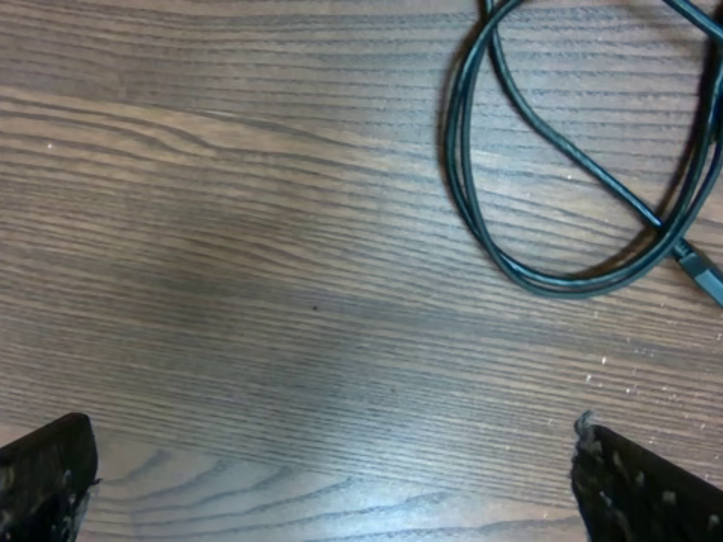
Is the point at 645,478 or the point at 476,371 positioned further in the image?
the point at 476,371

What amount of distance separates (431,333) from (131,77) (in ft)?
0.58

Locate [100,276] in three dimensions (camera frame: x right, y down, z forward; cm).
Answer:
(-12.4, 0.3, 22.6)

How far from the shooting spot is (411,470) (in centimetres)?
24.4

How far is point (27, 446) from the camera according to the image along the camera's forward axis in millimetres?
74

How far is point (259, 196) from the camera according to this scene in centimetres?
22.1

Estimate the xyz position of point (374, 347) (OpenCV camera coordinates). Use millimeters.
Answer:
(6, 36, 233)

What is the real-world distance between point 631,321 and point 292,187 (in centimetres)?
16.9

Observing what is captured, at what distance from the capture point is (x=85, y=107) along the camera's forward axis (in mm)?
214

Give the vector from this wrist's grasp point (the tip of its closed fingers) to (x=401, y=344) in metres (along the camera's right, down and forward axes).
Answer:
(0.023, 0.001, 0.138)

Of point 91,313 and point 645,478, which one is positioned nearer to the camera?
point 645,478

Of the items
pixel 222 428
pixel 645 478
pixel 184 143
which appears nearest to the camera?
pixel 645 478

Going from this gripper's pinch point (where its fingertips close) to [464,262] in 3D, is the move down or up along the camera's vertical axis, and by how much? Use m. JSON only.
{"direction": "up", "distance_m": 0.038}

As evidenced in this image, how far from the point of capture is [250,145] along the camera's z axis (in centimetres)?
21.7

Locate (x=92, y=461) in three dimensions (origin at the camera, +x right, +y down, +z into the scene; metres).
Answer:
(-0.053, 0.038, 0.094)

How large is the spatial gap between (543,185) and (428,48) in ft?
0.26

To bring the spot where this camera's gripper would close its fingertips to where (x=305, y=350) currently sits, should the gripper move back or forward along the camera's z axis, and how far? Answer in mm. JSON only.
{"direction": "forward", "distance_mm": 138}

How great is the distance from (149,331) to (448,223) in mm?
150

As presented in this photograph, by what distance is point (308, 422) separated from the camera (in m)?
0.24

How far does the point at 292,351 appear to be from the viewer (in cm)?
23.3

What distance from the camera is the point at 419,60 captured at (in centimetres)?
21.3

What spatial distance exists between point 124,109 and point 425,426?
0.20m

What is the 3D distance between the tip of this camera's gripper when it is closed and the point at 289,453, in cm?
16.0

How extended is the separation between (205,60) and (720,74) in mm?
221

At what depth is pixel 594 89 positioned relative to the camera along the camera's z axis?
216mm

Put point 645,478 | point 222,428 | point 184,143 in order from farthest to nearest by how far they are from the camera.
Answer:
1. point 222,428
2. point 184,143
3. point 645,478

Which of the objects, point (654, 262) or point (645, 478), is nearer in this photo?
point (645, 478)
